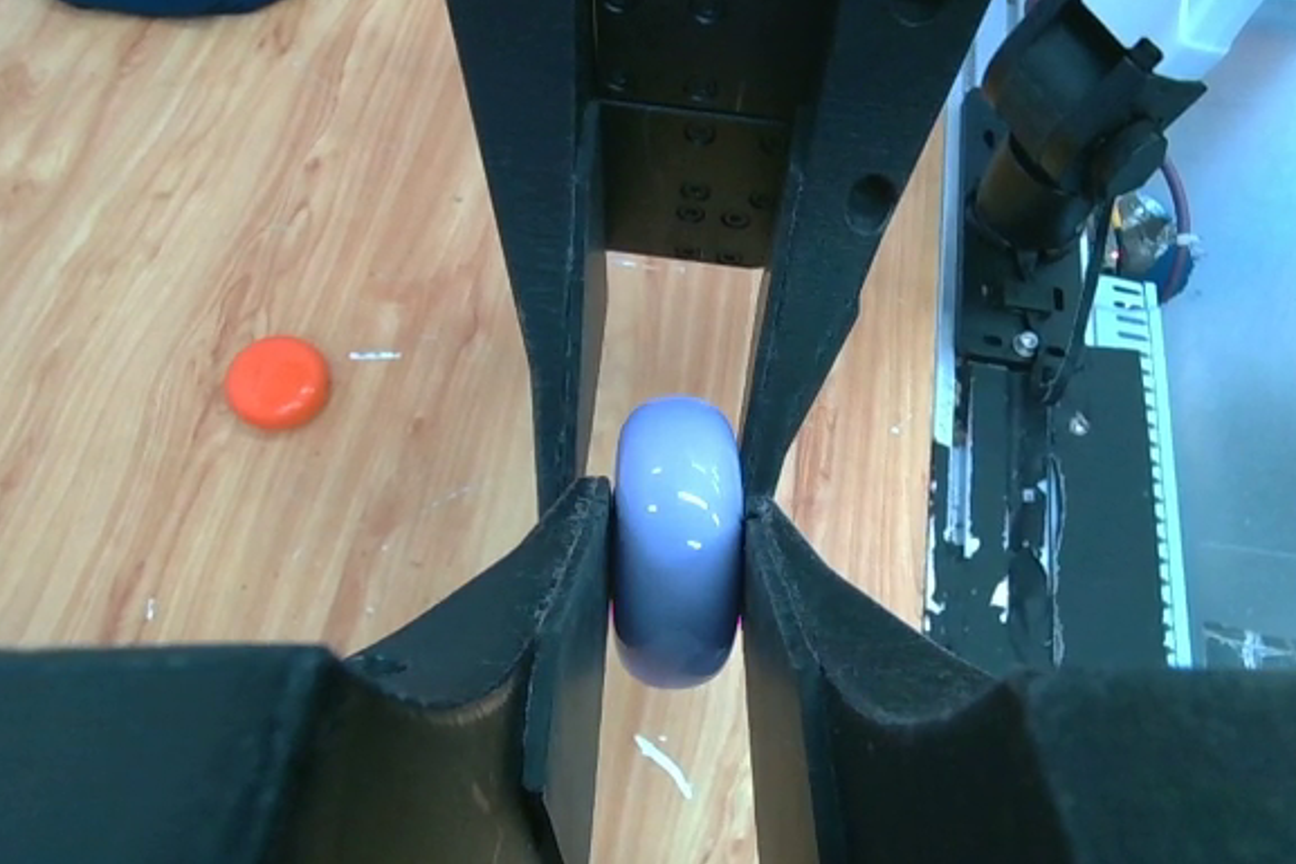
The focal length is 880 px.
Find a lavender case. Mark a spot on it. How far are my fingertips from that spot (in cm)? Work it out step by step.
Where the fingertips would meet: pixel (674, 505), depth ≈ 14.9 cm
Lavender case: pixel (681, 568), depth ≈ 12.7 cm
Ahead = object depth − fingertip depth = 12.7 − 14.9 = -2.2 cm
Right of the fingertips ≈ 0.1 cm
Down from the fingertips ≈ 0.6 cm
Distance = √(ahead² + right² + down²) = √((-2.2)² + 0.1² + 0.6²) = 2.3 cm
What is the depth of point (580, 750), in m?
0.097
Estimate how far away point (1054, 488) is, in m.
0.447
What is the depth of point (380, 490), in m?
0.426
